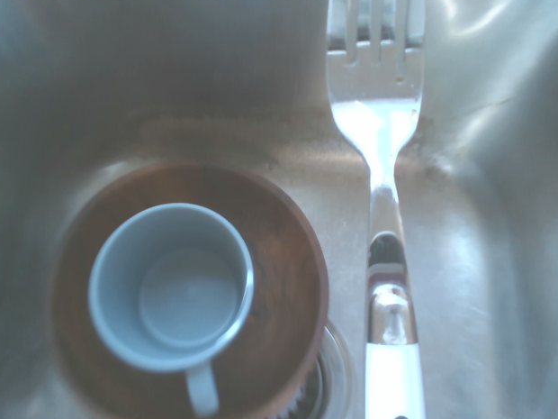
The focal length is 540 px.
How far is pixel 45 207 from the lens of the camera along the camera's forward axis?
384 millimetres

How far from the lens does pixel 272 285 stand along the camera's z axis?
36.7cm

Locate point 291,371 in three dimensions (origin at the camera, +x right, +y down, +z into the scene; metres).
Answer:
(0.008, 0.103, 0.349)

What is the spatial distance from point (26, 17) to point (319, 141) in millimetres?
207

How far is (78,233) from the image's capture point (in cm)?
33.7

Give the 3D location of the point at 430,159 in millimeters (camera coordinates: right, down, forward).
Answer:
(112, -37, 406)

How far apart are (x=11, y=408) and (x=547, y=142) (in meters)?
0.375

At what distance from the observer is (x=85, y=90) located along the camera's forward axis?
1.225ft

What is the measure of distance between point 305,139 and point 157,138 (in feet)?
0.370

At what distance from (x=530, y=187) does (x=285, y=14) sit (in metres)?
0.192

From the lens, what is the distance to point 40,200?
0.381 m

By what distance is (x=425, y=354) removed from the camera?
36.5 cm

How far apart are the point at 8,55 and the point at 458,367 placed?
0.340 metres

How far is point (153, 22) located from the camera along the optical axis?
0.343 metres

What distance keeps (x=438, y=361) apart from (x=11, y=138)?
0.310 meters

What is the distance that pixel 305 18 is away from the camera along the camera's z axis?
1.124 feet

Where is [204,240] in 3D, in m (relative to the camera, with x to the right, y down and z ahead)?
(-0.048, 0.020, 0.350)

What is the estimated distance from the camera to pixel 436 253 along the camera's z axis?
382mm
